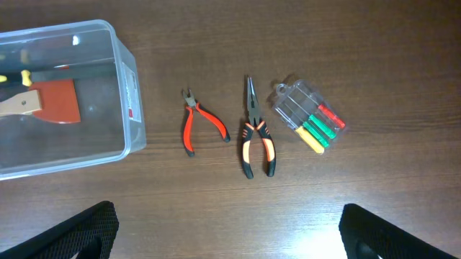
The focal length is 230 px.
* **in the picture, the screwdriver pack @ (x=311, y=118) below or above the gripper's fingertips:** above
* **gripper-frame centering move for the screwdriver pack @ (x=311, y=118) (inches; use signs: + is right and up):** +5.4, -3.0
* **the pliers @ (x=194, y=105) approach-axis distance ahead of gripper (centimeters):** 30.1
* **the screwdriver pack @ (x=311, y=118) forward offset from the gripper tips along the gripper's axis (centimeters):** 29.1
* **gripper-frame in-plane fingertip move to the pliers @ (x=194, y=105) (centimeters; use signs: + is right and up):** -5.8, -5.6
